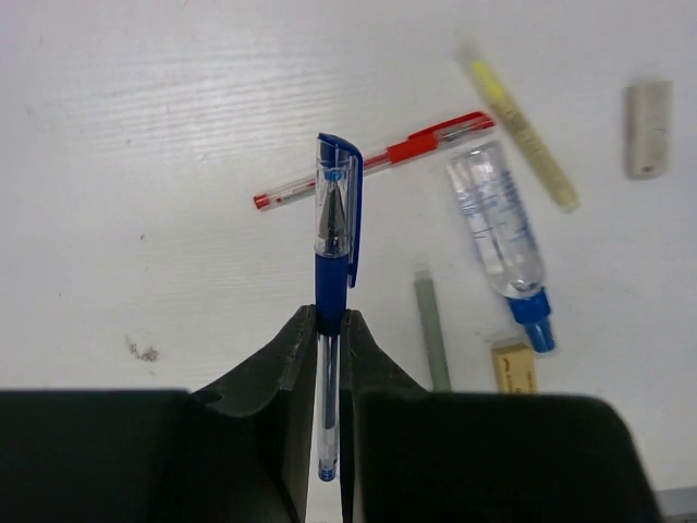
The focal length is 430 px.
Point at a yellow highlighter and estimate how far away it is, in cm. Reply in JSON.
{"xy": [468, 57], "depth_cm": 25.0}
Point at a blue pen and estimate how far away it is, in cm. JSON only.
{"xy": [340, 160], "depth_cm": 11.5}
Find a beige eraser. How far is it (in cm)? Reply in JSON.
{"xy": [514, 360], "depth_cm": 26.2}
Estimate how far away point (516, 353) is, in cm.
26.2
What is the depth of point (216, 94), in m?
0.25
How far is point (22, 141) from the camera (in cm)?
24.7
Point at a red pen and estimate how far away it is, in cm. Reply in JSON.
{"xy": [449, 133], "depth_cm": 24.9}
